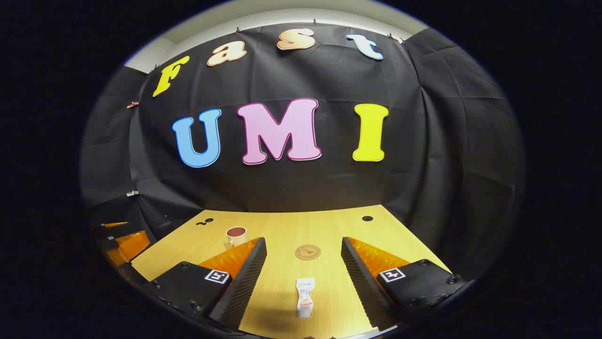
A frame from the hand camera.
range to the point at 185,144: 0.610 m
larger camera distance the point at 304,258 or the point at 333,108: the point at 333,108
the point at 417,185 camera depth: 0.672 m
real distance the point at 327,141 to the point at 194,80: 0.814 m
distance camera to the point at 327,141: 0.654 m
